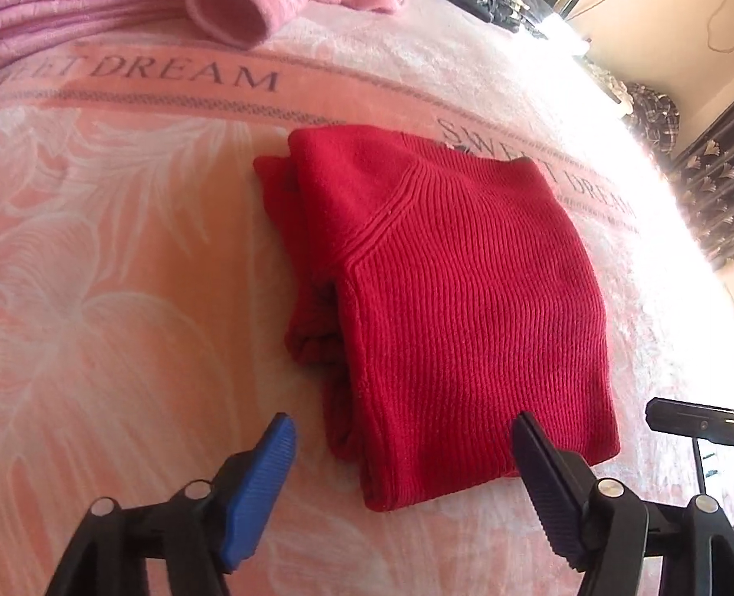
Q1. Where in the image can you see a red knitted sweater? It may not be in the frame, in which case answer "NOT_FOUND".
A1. (451, 320)

